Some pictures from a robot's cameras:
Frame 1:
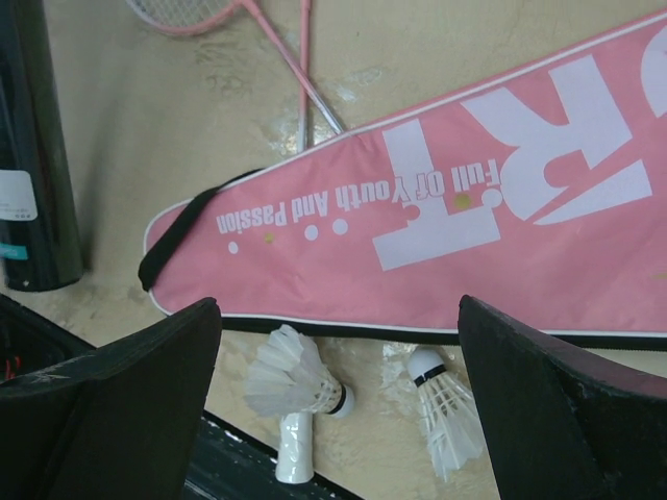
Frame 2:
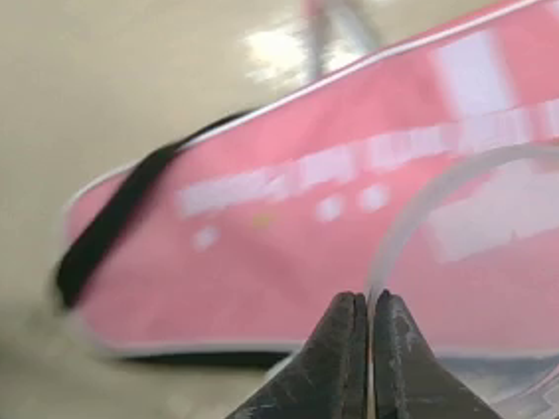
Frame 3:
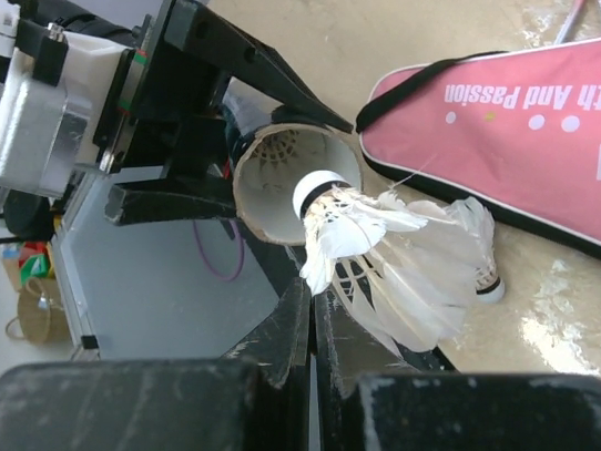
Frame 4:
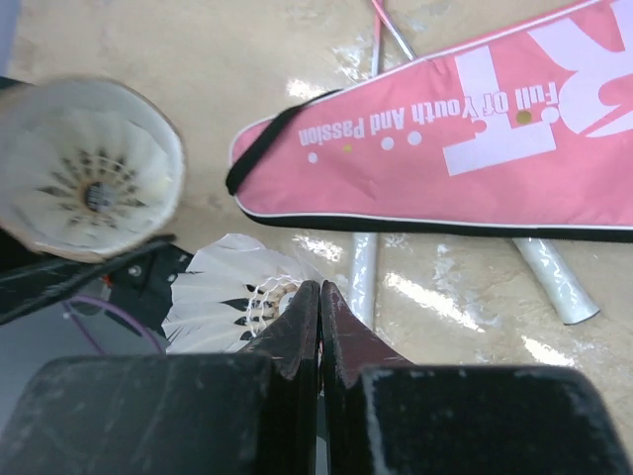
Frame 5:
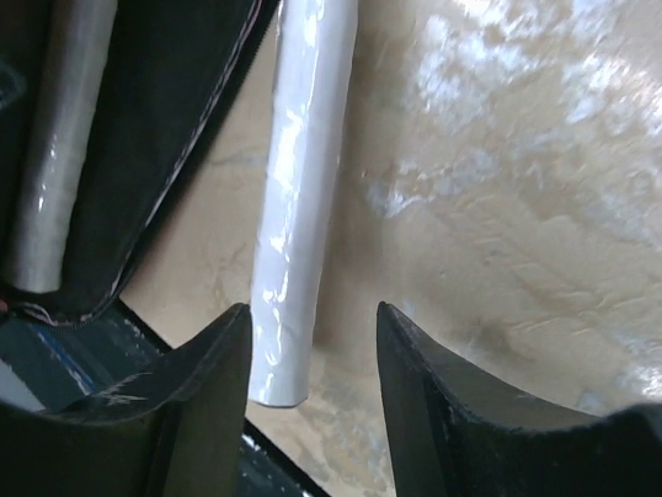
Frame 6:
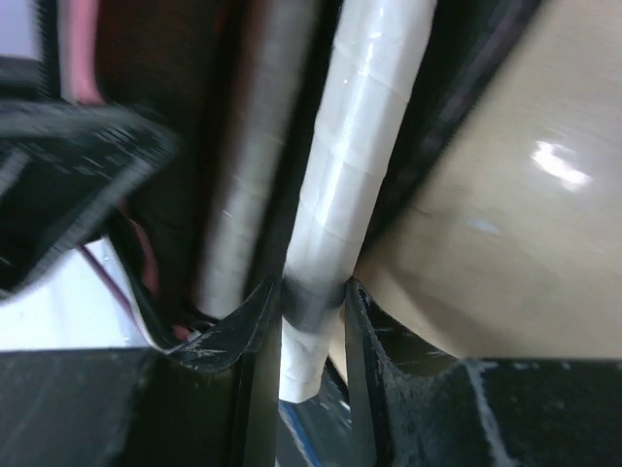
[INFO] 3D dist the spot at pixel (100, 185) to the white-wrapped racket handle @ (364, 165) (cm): 7.5
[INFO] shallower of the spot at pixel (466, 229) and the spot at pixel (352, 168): spot at pixel (352, 168)
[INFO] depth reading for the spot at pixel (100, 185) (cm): 10.5
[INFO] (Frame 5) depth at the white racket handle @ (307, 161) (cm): 17.1
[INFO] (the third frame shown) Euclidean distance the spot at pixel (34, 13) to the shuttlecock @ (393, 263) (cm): 22.5
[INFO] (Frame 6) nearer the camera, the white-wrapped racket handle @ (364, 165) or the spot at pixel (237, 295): white-wrapped racket handle @ (364, 165)
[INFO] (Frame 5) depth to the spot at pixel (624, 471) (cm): 3.4
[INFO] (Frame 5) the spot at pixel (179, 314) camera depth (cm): 26.5
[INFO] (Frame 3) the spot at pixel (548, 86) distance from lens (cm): 32.0
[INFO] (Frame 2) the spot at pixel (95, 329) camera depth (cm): 44.0
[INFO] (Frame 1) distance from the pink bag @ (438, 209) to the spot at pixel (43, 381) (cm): 24.3
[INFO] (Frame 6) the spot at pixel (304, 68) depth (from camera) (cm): 12.1
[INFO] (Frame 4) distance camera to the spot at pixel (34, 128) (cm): 13.4
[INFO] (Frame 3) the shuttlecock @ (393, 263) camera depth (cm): 15.4
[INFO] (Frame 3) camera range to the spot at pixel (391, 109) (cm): 42.2
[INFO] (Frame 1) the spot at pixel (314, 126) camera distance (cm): 34.7
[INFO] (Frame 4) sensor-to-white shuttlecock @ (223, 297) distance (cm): 14.9
